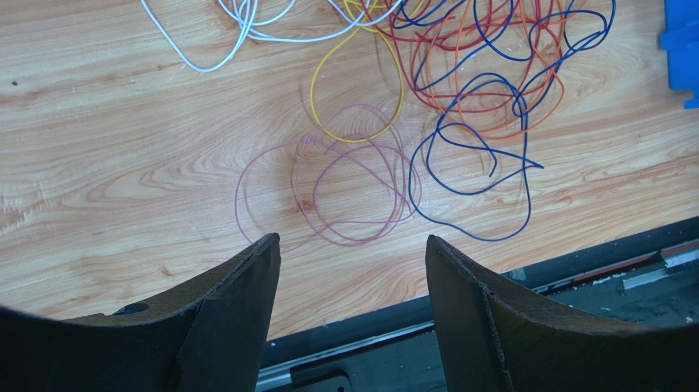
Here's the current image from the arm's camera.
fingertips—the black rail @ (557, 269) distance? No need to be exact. 32 cm
